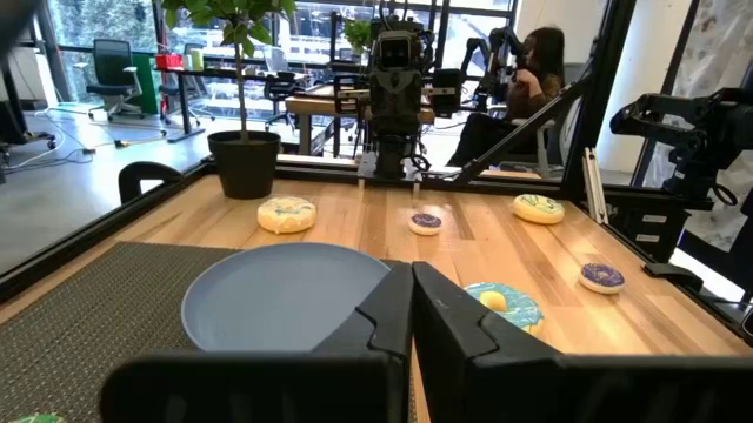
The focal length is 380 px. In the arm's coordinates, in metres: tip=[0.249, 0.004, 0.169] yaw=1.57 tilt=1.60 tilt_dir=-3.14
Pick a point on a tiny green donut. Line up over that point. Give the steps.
Tiny green donut: pixel (524, 315)
Going straight down, the gripper lands: below the image
Error right in the image ≈ 0.131 m
Error up in the image ≈ 0.202 m
Image right, in the arm's axes = (cos(yaw), sin(yaw)) = (cos(1.57), sin(1.57)) = (0.001, 1.000)
Image up, in the arm's axes = (-sin(yaw), cos(yaw)) = (-1.000, 0.001)
Move = error right × image right + error up × image up = 0.131 × (0.001, 1.000) + 0.202 × (-1.000, 0.001) = (-0.202, 0.131) m
Goal = tip + move = (0.249, 0.004) + (-0.202, 0.131) = (0.047, 0.135) m
Distance to move = √((-0.202)² + 0.131²) = 0.241 m
Lined up before moving (within 0.02 m)? 0.241 ≥ 0.02, so no
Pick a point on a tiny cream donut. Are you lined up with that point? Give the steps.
Tiny cream donut: pixel (286, 215)
Going straight down, the gripper lands: below the image
Error right in the image ≈ -0.134 m
Error up in the image ≈ 0.406 m
Image right, in the arm's axes = (cos(yaw), sin(yaw)) = (cos(1.57), sin(1.57)) = (0.001, 1.000)
Image up, in the arm's axes = (-sin(yaw), cos(yaw)) = (-1.000, 0.001)
Move = error right × image right + error up × image up = -0.134 × (0.001, 1.000) + 0.406 × (-1.000, 0.001) = (-0.406, -0.134) m
Goal = tip + move = (0.249, 0.004) + (-0.406, -0.134) = (-0.157, -0.130) m
Distance to move = √((-0.406)² + (-0.134)²) = 0.428 m
Lined up (within 0.02 m)? 0.428 ≥ 0.02, so no
